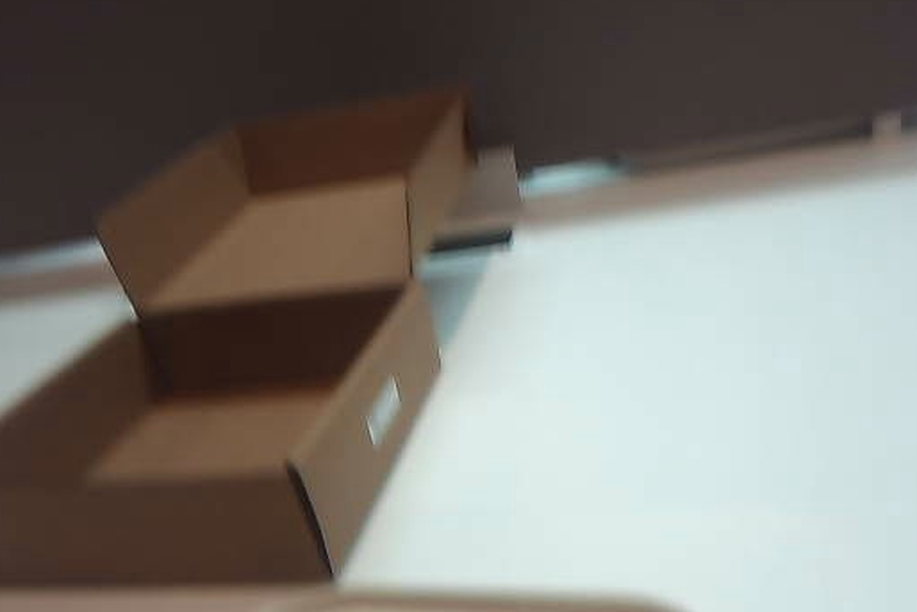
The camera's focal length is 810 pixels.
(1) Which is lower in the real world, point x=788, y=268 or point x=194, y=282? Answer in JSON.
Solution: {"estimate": "point x=788, y=268"}
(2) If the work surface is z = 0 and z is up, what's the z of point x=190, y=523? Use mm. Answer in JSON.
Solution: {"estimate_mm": 39}
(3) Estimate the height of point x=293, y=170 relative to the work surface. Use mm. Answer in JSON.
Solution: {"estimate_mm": 93}
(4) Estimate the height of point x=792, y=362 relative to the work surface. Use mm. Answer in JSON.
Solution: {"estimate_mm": 0}
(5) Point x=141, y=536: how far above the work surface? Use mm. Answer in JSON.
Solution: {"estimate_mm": 32}
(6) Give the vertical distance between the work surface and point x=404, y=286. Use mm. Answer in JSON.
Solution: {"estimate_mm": 59}
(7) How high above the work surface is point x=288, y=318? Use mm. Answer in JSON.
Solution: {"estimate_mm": 48}
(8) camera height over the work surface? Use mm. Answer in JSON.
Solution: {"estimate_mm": 234}
